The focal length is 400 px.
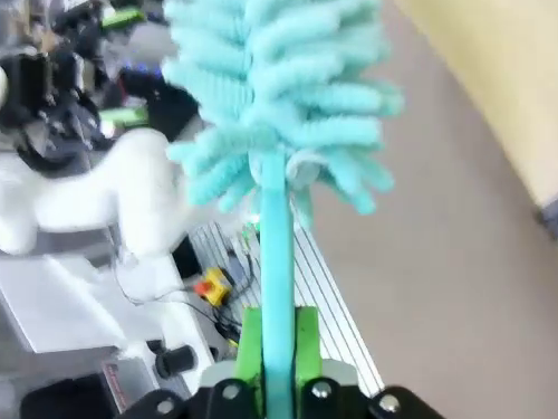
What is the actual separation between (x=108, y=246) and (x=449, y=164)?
2.491m

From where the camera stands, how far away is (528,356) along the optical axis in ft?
1.637

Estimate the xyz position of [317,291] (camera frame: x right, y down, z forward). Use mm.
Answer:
(92, 192, 936)

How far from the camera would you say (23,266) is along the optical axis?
1.178 metres

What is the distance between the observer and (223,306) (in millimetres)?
1131

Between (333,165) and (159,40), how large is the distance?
2.447 m

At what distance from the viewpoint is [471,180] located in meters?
0.570

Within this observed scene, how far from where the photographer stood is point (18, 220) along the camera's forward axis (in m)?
0.744

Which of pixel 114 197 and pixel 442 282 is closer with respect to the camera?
pixel 442 282

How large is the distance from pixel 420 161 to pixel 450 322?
264 millimetres

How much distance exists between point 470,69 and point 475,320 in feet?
1.222

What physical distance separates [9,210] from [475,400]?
0.955m

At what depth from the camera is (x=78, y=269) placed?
1218 mm

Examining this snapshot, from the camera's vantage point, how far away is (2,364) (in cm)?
242.3

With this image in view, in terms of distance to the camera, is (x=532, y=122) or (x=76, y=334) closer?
(x=532, y=122)

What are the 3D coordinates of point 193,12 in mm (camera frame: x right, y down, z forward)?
(-30, -72, 133)

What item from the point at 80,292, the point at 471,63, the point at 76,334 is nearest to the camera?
the point at 471,63

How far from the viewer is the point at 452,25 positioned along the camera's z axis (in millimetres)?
427

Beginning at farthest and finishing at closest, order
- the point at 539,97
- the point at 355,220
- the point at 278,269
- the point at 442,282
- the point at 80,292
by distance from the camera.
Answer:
1. the point at 80,292
2. the point at 355,220
3. the point at 442,282
4. the point at 539,97
5. the point at 278,269

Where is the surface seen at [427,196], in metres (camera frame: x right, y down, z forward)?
(0.239, -0.024, 0.620)

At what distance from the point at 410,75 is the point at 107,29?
0.487m

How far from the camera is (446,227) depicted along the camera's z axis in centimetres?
59.8

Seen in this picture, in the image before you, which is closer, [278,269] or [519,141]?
[278,269]
